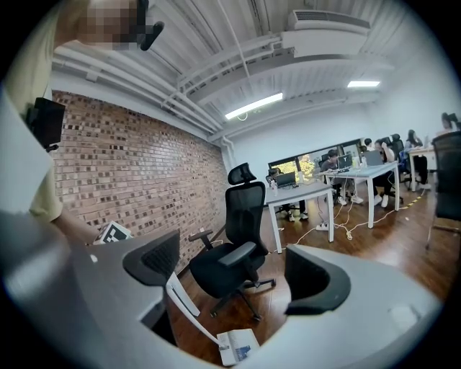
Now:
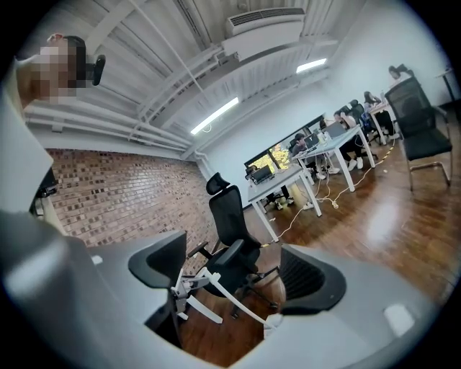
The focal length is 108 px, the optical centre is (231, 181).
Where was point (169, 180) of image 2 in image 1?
[191, 158]
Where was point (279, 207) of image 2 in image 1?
[291, 218]
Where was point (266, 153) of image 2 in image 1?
[293, 159]
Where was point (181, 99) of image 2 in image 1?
[224, 80]
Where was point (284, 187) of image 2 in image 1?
[303, 200]
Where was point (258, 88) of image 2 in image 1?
[304, 91]
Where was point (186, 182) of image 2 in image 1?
[206, 165]
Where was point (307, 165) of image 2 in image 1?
[332, 185]
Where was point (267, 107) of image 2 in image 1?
[308, 113]
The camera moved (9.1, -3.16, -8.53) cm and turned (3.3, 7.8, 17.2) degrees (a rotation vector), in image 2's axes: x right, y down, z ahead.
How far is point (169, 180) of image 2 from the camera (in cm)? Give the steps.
Same point in image 1: (191, 158)
Lens distortion: too large to triangulate
Depth by eye ~ 199.2 cm
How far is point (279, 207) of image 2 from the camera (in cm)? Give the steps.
Same point in image 1: (291, 218)
Lens distortion: too large to triangulate
Depth by eye ~ 213.6 cm
